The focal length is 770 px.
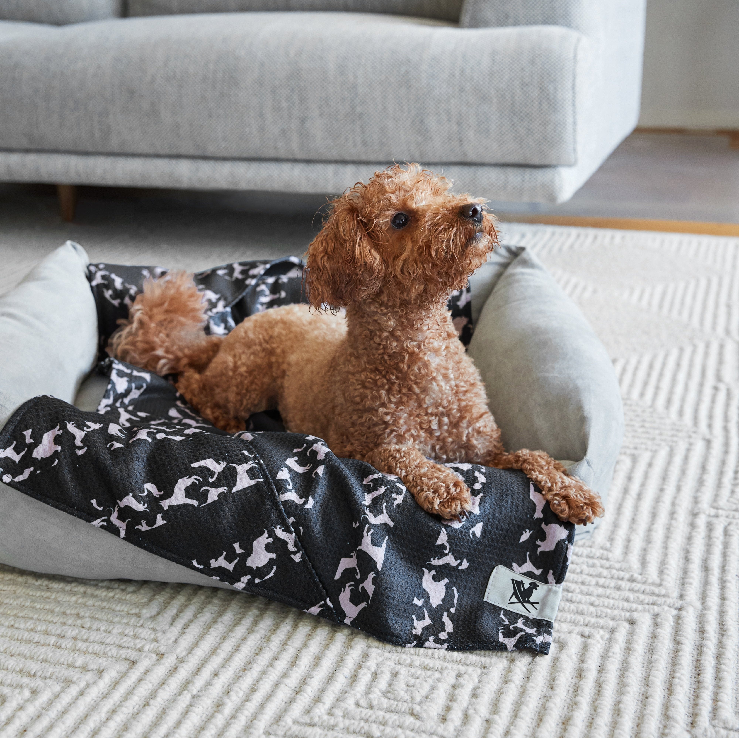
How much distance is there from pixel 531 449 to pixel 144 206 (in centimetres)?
213

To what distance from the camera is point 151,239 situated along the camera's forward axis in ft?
8.20

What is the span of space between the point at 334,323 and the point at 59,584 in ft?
2.00

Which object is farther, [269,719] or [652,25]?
[652,25]

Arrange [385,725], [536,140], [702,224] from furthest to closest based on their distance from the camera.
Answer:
1. [702,224]
2. [536,140]
3. [385,725]

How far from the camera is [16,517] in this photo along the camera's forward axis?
3.40 ft

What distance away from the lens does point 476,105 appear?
1.95 m

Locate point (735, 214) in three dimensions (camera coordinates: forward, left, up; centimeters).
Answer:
(258, -123, 52)

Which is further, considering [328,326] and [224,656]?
[328,326]

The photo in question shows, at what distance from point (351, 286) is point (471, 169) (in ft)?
3.76

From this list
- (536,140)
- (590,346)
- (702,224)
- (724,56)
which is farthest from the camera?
(724,56)

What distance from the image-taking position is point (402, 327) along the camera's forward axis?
3.46 ft

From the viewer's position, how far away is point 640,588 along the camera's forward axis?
1.03 meters

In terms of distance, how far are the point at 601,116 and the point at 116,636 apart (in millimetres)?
1935

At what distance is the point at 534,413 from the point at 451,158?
106cm

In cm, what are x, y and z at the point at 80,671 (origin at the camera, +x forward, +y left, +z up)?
(93, 35, -36)

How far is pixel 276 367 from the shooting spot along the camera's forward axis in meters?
1.37

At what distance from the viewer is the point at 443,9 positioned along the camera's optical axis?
97.0 inches

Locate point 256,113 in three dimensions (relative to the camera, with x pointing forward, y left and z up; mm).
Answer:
(2109, 309, 703)

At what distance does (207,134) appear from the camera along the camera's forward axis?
7.10 feet

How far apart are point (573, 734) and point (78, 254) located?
1314mm

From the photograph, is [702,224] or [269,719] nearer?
[269,719]

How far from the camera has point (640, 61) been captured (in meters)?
2.88
